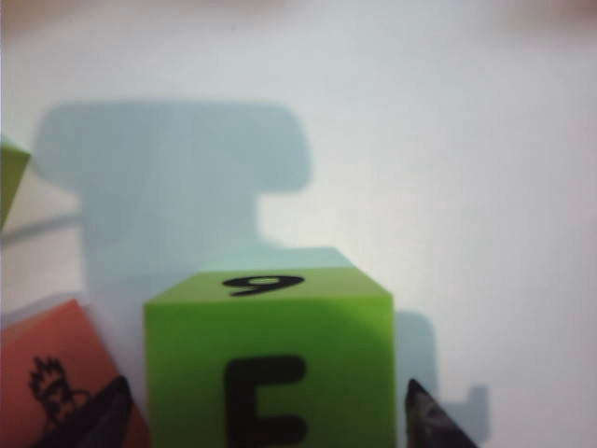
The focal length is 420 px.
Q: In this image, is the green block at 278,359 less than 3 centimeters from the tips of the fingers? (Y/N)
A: Y.
